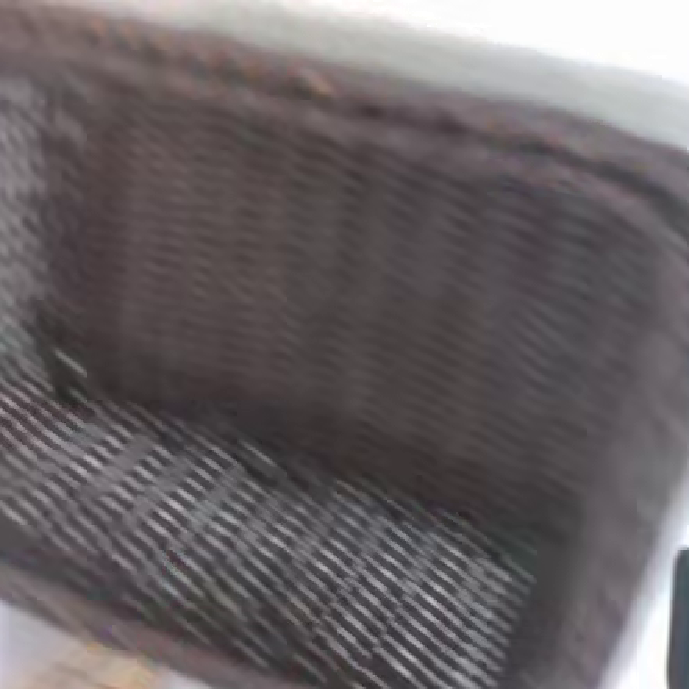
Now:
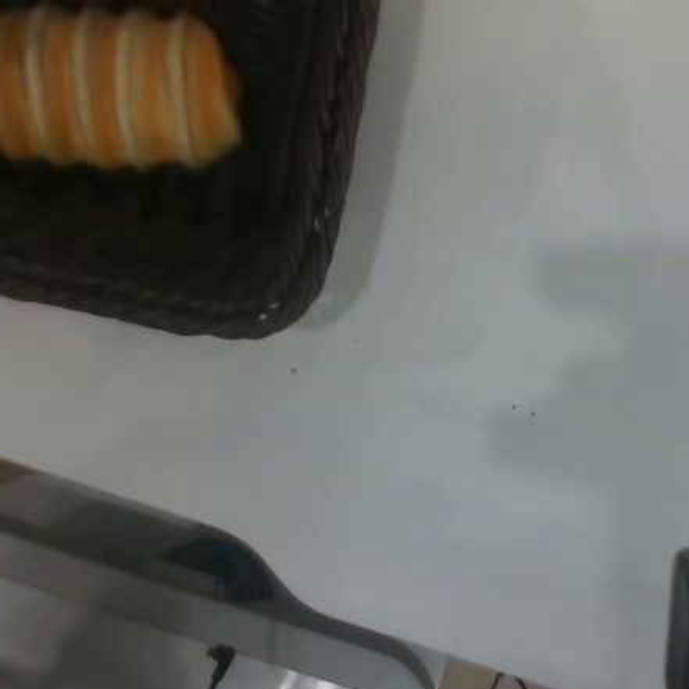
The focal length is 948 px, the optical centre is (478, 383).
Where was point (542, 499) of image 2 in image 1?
out of view
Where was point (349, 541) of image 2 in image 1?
out of view
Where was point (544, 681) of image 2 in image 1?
out of view
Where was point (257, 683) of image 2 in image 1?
out of view
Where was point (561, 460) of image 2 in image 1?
out of view
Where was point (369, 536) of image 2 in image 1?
out of view
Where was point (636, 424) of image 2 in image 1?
out of view
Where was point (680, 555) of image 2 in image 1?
on the gripper
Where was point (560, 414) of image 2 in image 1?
out of view
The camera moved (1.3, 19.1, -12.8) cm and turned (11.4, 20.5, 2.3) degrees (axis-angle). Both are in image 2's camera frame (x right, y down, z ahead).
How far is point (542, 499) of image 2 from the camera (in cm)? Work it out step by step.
Same point in image 1: out of view, so can't triangulate
Estimated depth: about 46.3 cm
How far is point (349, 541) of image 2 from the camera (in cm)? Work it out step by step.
Same point in image 1: out of view, so can't triangulate
Estimated depth: about 46.8 cm
